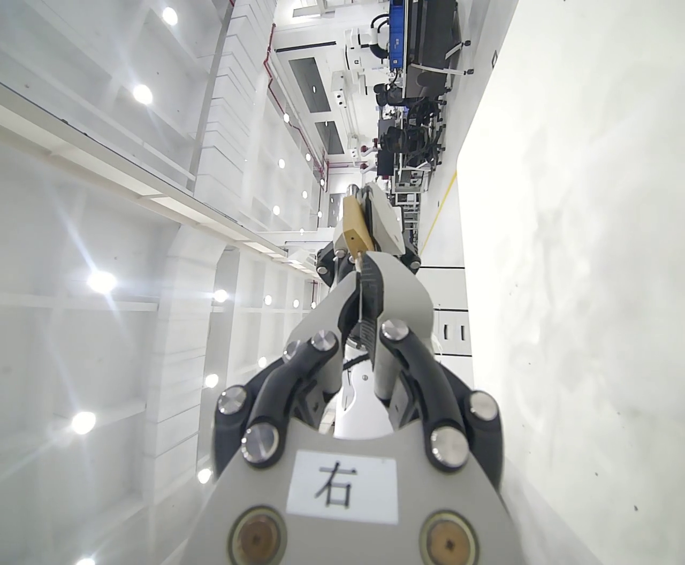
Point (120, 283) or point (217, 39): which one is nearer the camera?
point (120, 283)

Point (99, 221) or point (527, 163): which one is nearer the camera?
point (527, 163)

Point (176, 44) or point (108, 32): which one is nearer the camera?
point (108, 32)

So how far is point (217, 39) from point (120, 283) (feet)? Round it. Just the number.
15

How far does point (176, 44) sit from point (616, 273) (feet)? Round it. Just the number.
19

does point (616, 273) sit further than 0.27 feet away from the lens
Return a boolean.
True

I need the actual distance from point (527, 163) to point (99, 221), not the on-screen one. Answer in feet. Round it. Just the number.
14

